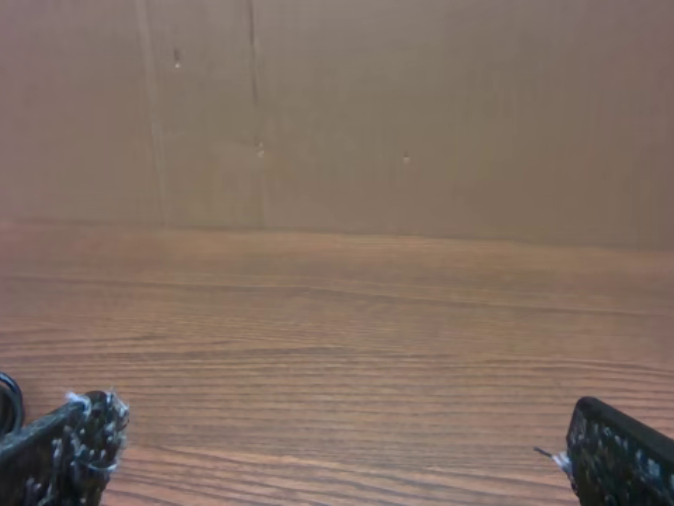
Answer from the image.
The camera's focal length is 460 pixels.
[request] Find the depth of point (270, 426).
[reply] About 327 millimeters
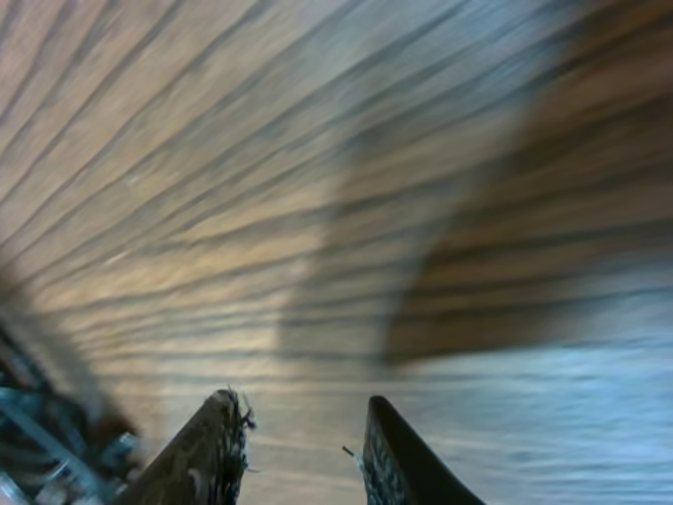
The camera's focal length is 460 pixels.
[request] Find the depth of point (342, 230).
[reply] About 88 millimeters
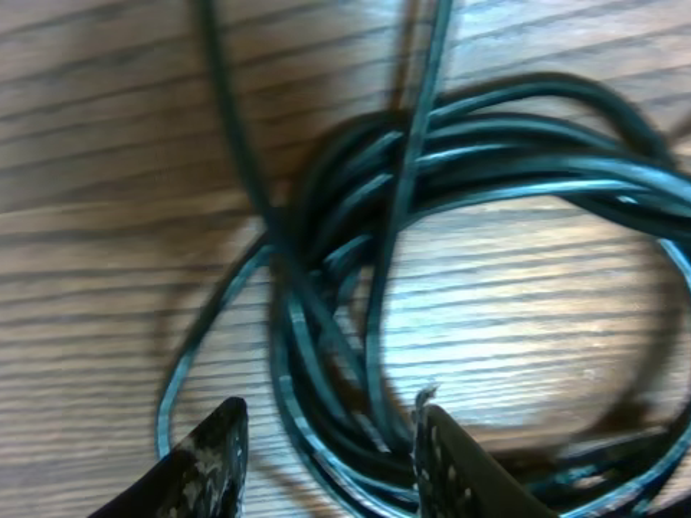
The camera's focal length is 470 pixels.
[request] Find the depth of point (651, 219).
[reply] About 104 millimeters
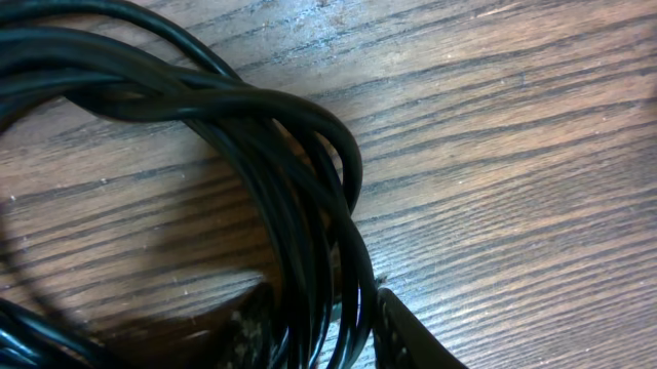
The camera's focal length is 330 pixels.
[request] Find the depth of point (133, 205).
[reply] About 97 millimeters
